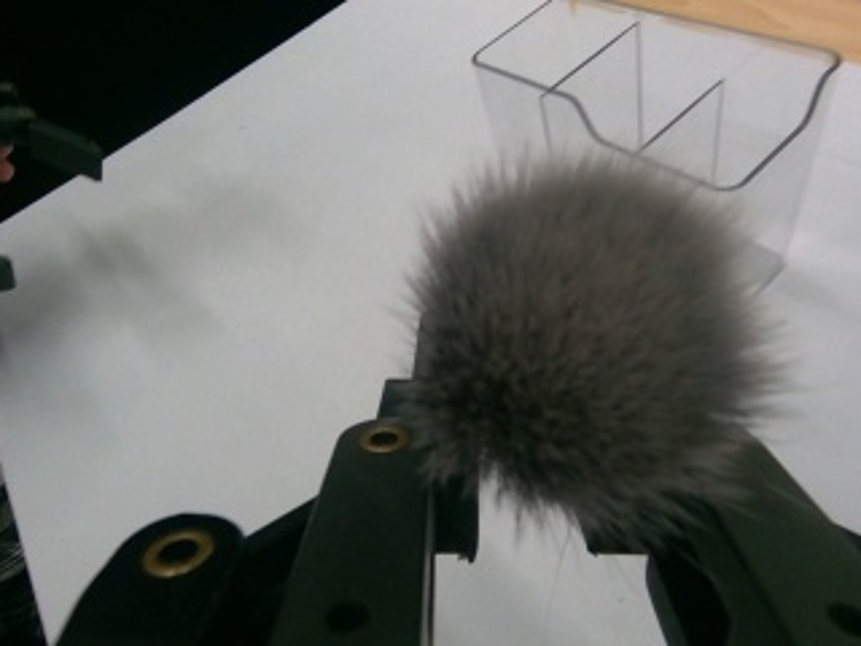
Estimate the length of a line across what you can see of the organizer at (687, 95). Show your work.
True size ≈ 13.4 cm
Edge pixels: (481, 84), (808, 171)
Apparent size = √((808 - 481)² + (171 - 84)²) = 338 px
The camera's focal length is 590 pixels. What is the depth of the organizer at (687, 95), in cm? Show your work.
Depth = focal length × true size / apparent size = 590 × 13.4 / 338 = 23.4 cm
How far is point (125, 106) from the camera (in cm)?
84.1
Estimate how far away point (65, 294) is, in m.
0.402
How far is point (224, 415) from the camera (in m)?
0.303
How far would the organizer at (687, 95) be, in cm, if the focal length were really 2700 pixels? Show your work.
Depth = focal length × true size / apparent size = 2700 × 13.4 / 338 = 107.0 cm
